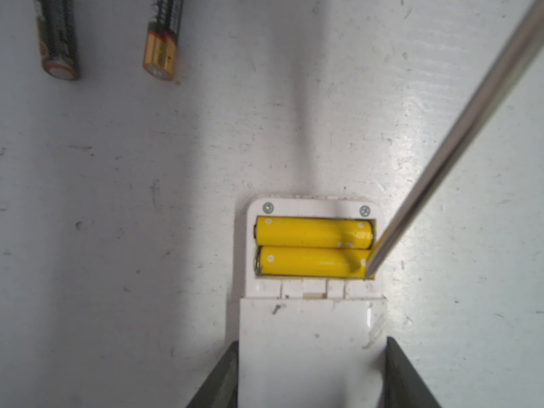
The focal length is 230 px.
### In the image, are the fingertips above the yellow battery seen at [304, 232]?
no

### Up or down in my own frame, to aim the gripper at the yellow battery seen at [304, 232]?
up

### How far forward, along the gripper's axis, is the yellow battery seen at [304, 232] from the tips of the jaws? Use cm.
1.1 centimeters

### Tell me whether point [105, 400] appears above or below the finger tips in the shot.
below

